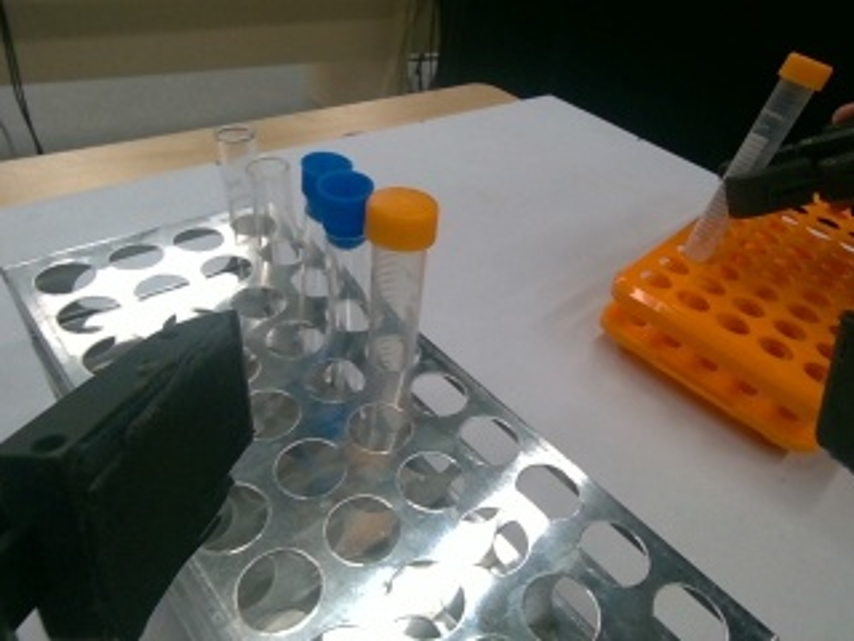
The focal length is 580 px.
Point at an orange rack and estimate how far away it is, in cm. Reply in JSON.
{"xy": [729, 319], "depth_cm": 29.5}
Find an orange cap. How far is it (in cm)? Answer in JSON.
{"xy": [398, 206], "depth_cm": 16.2}
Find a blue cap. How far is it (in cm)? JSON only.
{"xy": [345, 188], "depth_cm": 17.6}
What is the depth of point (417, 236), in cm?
16.3
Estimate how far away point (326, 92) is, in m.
2.135
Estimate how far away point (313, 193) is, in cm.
18.4
